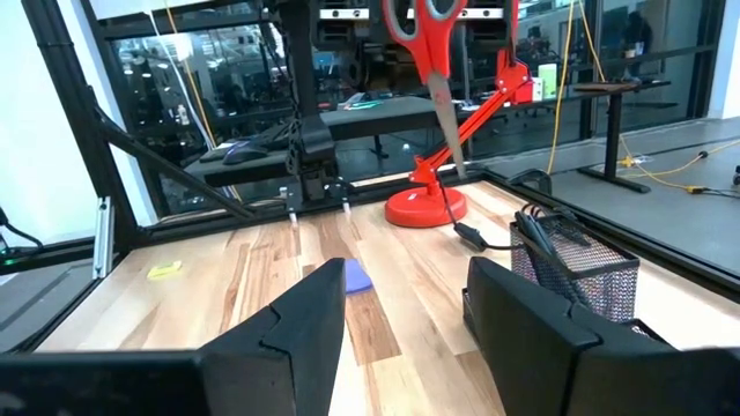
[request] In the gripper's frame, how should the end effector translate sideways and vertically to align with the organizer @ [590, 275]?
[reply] Shift 14.5cm right and 8.5cm down.
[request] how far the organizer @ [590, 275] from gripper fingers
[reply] Something like 22.0cm.
